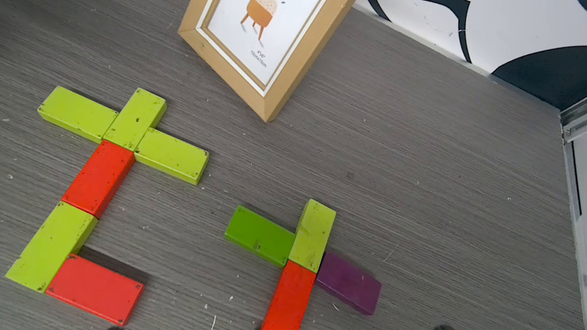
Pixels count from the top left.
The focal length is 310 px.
Input: For the purple block at (343, 279), is its width over 13 millimetres?
Output: Yep
Input: How far does the red rectangular block at (287, 308) sit from the purple block at (343, 279)?
Output: Around 57 millimetres, point to point.
Input: Length of the purple block at (343, 279) (longest side)?
Output: Around 59 millimetres long.
Input: Depth of the purple block at (343, 279) from the viewer?
Output: The depth is 281 millimetres.
